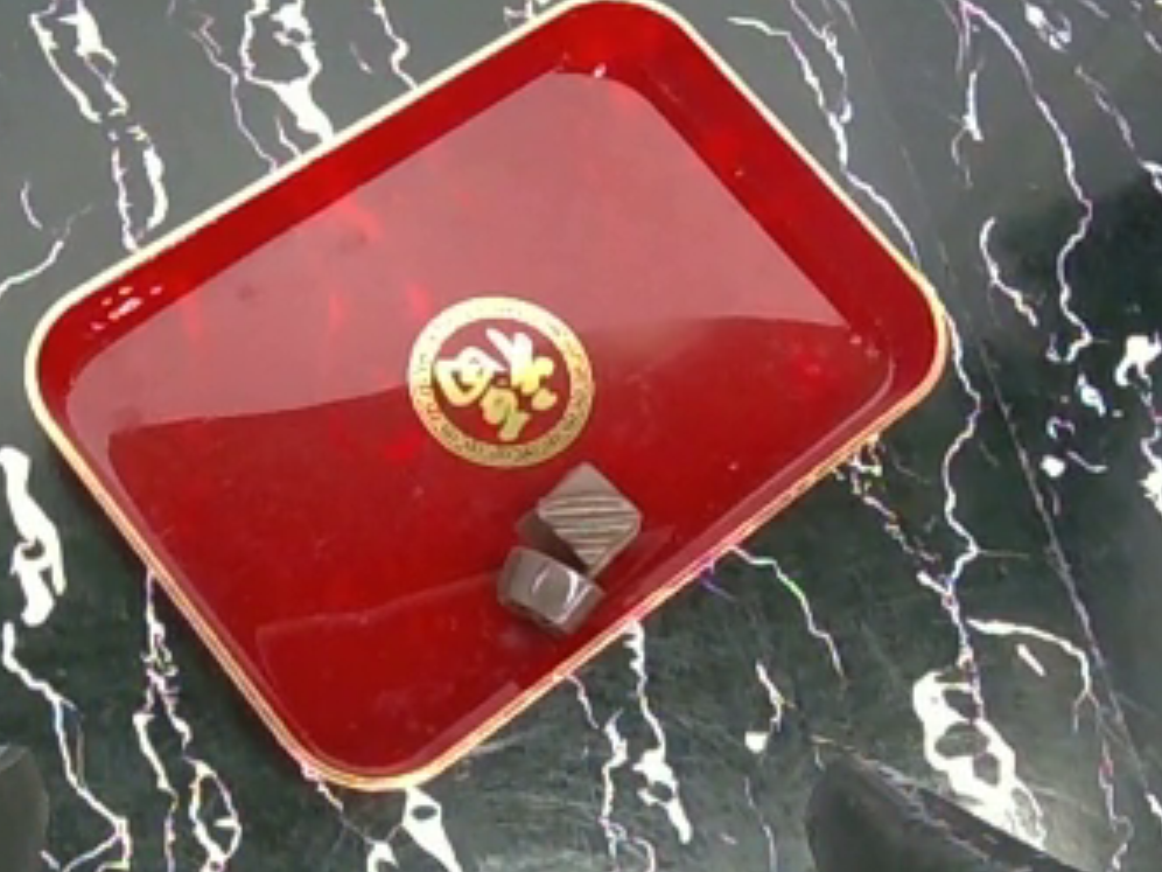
### How far away from the viewer does the red tray sit? Measure in centimeters.
42.7

### length the red tray please
Measure in centimeters.
23.6

### Can you tell whether the red tray is broader than 7 cm?
Yep

